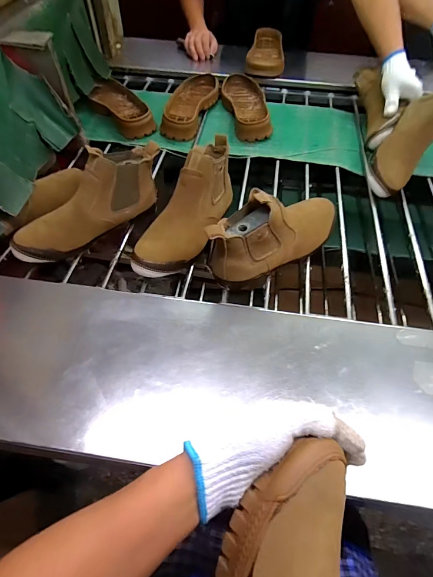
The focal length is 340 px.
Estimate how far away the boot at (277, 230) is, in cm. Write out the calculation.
Edge pixels: (208, 263), (334, 205)
Physical span ≈ 23.3 cm
Apparent span = √((334 - 208)² + (263 - 205)²) = 139 px
Distance from the camera = focal length · physical span / apparent span = 340 · 23.3 / 139 = 57.0 cm
